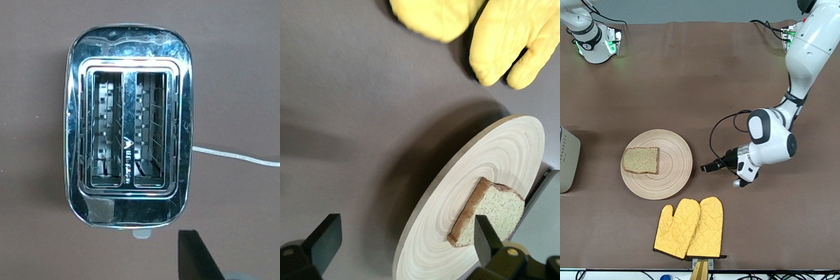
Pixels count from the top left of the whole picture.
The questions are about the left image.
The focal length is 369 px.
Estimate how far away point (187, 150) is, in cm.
44.3
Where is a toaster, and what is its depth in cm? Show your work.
Position in the image: (130, 123)
Edges: (126, 228), (129, 25)
Span in pixels = sqrt((129 - 126)^2 + (228 - 25)^2) = 203 px
True span: about 24.5 cm
Depth = focal length * true span / span in pixels = 369 * 24.5 / 203 = 44.5 cm
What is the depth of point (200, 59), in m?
0.613
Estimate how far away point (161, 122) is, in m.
0.479
